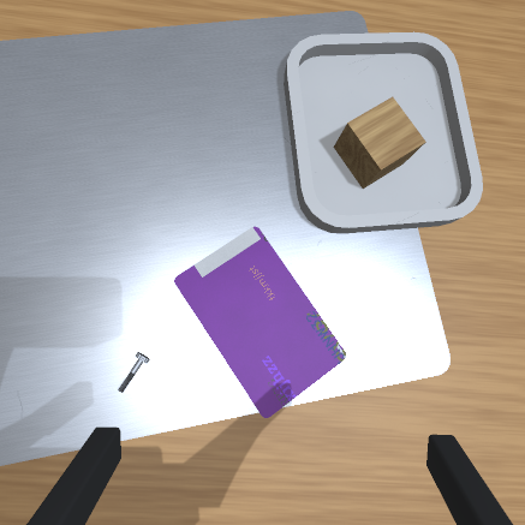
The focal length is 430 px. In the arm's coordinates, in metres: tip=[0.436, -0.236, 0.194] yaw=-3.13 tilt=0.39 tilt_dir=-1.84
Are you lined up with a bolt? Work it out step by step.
Bolt: pixel (133, 370)
Where the gripper would land: (252, 398)
Gap right in the image ≈ -0.059 m
Gap up in the image ≈ 0.013 m
Image right, in the arm's axes = (cos(yaw), sin(yaw)) = (cos(-3.13), sin(-3.13)) = (-1.000, -0.012)
Image up, in the arm's axes = (-sin(yaw), cos(yaw)) = (0.012, -1.000)
Move = gap right * image right + gap up * image up = -0.059 * (-1.000, -0.012) + 0.013 * (0.012, -1.000) = (0.059, -0.012) m
Target = tip + move = (0.436, -0.236) + (0.059, -0.012) = (0.495, -0.248) m
Length of the move = sqrt(0.059^2 + (-0.012)^2) = 0.060 m
Lined up (within 0.02 m)? 0.060 >= 0.02, so no
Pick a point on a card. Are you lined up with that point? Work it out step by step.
Card: pixel (260, 321)
Where the gripper would land: (252, 398)
Gap right in the image ≈ 0.003 m
Gap up in the image ≈ 0.038 m
Image right, in the arm's axes = (cos(yaw), sin(yaw)) = (cos(-3.13), sin(-3.13)) = (-1.000, -0.012)
Image up, in the arm's axes = (-sin(yaw), cos(yaw)) = (0.012, -1.000)
Move = gap right * image right + gap up * image up = 0.003 * (-1.000, -0.012) + 0.038 * (0.012, -1.000) = (-0.003, -0.038) m
Target = tip + move = (0.436, -0.236) + (-0.003, -0.038) = (0.433, -0.274) m
Length of the move = sqrt((-0.003)^2 + (-0.038)^2) = 0.038 m
Lined up (within 0.02 m)? 0.038 >= 0.02, so no
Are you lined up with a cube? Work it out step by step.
Cube: pixel (377, 142)
Where the gripper would land: (252, 398)
Gap right in the image ≈ 0.058 m
Gap up in the image ≈ 0.127 m
Image right, in the arm's axes = (cos(yaw), sin(yaw)) = (cos(-3.13), sin(-3.13)) = (-1.000, -0.012)
Image up, in the arm's axes = (-sin(yaw), cos(yaw)) = (0.012, -1.000)
Move = gap right * image right + gap up * image up = 0.058 * (-1.000, -0.012) + 0.127 * (0.012, -1.000) = (-0.056, -0.128) m
Target = tip + move = (0.436, -0.236) + (-0.056, -0.128) = (0.380, -0.364) m
Length of the move = sqrt((-0.056)^2 + (-0.128)^2) = 0.140 m
Lined up (within 0.02 m)? 0.140 >= 0.02, so no
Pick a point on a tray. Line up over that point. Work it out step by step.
Tray: pixel (352, 90)
Where the gripper would land: (252, 398)
Gap right in the image ≈ 0.056 m
Gap up in the image ≈ 0.175 m
Image right, in the arm's axes = (cos(yaw), sin(yaw)) = (cos(-3.13), sin(-3.13)) = (-1.000, -0.012)
Image up, in the arm's axes = (-sin(yaw), cos(yaw)) = (0.012, -1.000)
Move = gap right * image right + gap up * image up = 0.056 * (-1.000, -0.012) + 0.175 * (0.012, -1.000) = (-0.054, -0.176) m
Target = tip + move = (0.436, -0.236) + (-0.054, -0.176) = (0.382, -0.412) m
Length of the move = sqrt((-0.054)^2 + (-0.176)^2) = 0.184 m
Lined up already (within 0.02 m)? 0.184 >= 0.02, so no
